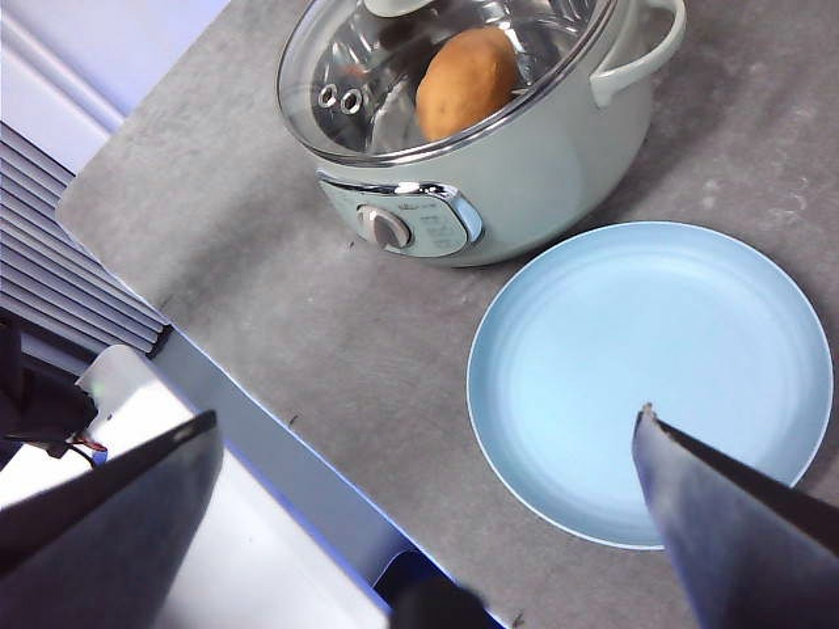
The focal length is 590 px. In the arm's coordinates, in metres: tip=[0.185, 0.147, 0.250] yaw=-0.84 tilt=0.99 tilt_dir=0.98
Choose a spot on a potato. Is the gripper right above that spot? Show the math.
Potato: at (466, 81)
Going straight down, the gripper lands at: (584, 586)
Offset right in the image ≈ -0.021 m
Offset up in the image ≈ 0.297 m
Image right, in the arm's axes = (cos(yaw), sin(yaw)) = (cos(-0.84), sin(-0.84)) = (0.667, -0.745)
Image up, in the arm's axes = (-sin(yaw), cos(yaw)) = (0.745, 0.667)
Move = offset right · image right + offset up · image up = -0.021 · (0.667, -0.745) + 0.297 · (0.745, 0.667) = (0.207, 0.214) m
Goal = tip + move = (0.185, 0.147) + (0.207, 0.214) = (0.392, 0.361) m
Distance to move = √(0.207² + 0.214²) = 0.298 m
Lined up (within 0.02 m)? 0.298 ≥ 0.02, so no
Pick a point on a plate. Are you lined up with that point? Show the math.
Plate: at (656, 380)
Going straight down, the gripper lands at: (584, 586)
Offset right in the image ≈ 0.059 m
Offset up in the image ≈ 0.108 m
Image right, in the arm's axes = (cos(yaw), sin(yaw)) = (cos(-0.84), sin(-0.84)) = (0.667, -0.745)
Image up, in the arm's axes = (-sin(yaw), cos(yaw)) = (0.745, 0.667)
Move = offset right · image right + offset up · image up = 0.059 · (0.667, -0.745) + 0.108 · (0.745, 0.667) = (0.120, 0.028) m
Goal = tip + move = (0.185, 0.147) + (0.120, 0.028) = (0.305, 0.175) m
Distance to move = √(0.120² + 0.028²) = 0.123 m
Lined up (within 0.02 m)? 0.123 ≥ 0.02, so no
